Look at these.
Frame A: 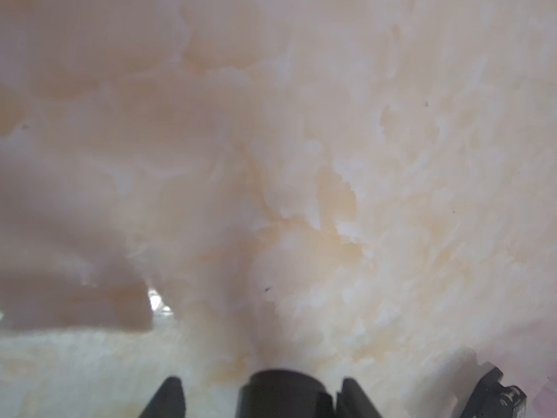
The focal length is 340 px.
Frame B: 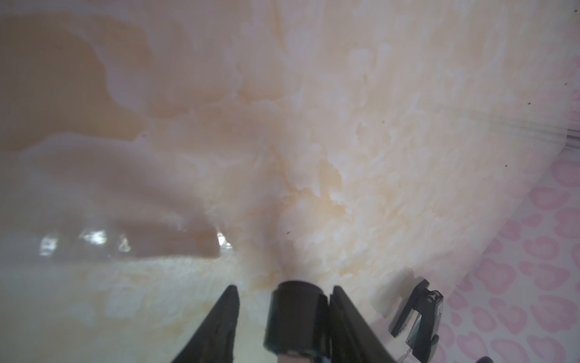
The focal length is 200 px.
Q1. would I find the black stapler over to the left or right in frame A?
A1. right

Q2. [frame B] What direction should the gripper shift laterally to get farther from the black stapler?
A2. left

